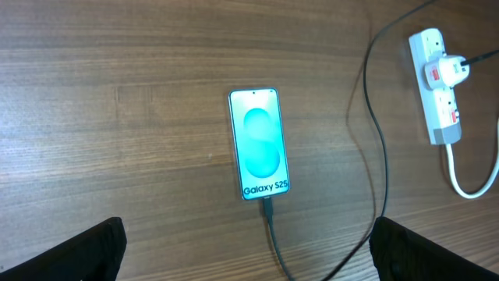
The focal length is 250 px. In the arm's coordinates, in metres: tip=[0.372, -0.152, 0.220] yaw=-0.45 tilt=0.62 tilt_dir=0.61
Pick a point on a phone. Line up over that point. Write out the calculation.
Phone: pixel (253, 104)
Going straight down, the gripper lands at: (187, 181)
Error right in the picture ~ 0.083 m
Error up in the picture ~ 0.102 m
Picture right, in the arm's axes = (cos(yaw), sin(yaw)) = (cos(-0.45), sin(-0.45)) = (0.900, -0.435)
Picture up, in the arm's axes = (-sin(yaw), cos(yaw)) = (0.435, 0.900)
Move = error right * picture right + error up * picture up = 0.083 * (0.900, -0.435) + 0.102 * (0.435, 0.900) = (0.119, 0.056) m
Target = tip + move = (0.372, -0.152) + (0.119, 0.056) = (0.491, -0.096) m
Length of the move = sqrt(0.119**2 + 0.056**2) = 0.132 m
Lined up before the move (within 0.02 m)? 0.132 >= 0.02, so no
